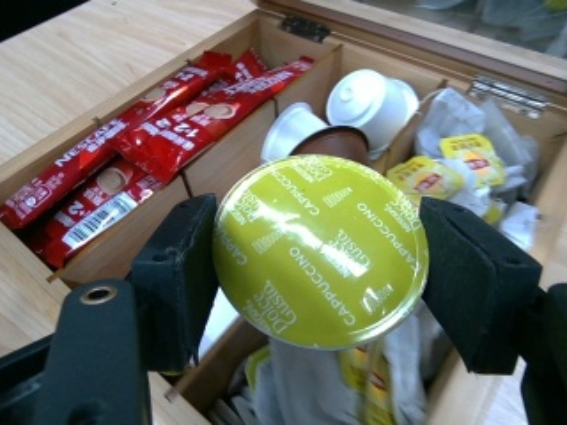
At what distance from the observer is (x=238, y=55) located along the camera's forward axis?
27.1 cm

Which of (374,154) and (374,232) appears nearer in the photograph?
(374,232)

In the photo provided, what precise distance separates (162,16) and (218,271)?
0.440m

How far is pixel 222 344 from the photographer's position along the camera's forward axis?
13.2cm

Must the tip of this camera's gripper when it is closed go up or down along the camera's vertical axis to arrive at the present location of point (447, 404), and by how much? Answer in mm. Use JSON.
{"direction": "down", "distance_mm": 50}

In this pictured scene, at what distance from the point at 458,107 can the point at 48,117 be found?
324mm

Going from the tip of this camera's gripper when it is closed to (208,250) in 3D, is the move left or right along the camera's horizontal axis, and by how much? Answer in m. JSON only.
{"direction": "left", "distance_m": 0.026}

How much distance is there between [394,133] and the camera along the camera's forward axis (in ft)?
0.707

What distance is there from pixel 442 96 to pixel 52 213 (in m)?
0.219

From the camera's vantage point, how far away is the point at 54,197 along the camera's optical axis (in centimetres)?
18.2

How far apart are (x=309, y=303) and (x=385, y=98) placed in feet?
0.529

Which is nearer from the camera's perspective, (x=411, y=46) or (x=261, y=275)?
(x=261, y=275)

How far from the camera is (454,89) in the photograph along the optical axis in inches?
8.42

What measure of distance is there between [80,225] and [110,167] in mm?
54

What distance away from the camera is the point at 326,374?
4.81 inches

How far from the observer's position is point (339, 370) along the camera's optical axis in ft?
0.412

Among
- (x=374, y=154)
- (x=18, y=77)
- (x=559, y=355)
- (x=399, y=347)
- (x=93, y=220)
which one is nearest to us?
(x=559, y=355)

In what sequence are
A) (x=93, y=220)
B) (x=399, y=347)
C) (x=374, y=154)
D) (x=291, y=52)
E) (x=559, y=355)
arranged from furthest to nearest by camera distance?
(x=291, y=52) > (x=374, y=154) > (x=93, y=220) > (x=399, y=347) > (x=559, y=355)

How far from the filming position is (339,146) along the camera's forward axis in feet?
0.652

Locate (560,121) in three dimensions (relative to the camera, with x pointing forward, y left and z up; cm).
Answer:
(19.2, -14.0, 4.6)

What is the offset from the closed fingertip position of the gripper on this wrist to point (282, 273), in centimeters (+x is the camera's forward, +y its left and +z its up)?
(-3.3, 1.0, -0.4)

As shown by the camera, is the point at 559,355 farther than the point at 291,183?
No

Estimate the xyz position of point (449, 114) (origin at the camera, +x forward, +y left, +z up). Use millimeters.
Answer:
(212, -92, 54)

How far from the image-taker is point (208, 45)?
9.94 inches

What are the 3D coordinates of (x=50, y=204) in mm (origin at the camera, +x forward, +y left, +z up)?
(183, 111, 4)

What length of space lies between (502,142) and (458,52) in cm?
5.4

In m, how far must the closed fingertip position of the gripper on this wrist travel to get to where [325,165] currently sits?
0.027
